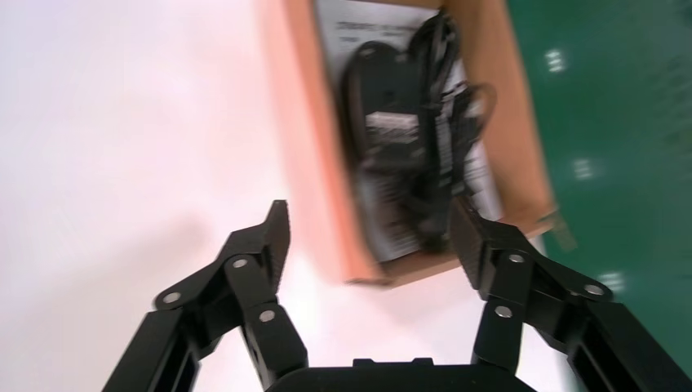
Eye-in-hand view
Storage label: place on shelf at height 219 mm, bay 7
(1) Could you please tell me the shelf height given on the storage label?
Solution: 219 mm
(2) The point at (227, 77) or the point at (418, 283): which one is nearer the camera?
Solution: The point at (227, 77)
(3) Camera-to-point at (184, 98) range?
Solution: 270 millimetres
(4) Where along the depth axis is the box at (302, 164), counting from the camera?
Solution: 311 millimetres
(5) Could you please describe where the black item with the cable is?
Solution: It is inside the cardboard box, on top of some printed paper.
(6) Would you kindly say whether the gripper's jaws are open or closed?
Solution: Open
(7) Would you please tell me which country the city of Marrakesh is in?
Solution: Marrakesh is in Morocco.
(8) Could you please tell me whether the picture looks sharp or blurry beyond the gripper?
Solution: Rather blurry
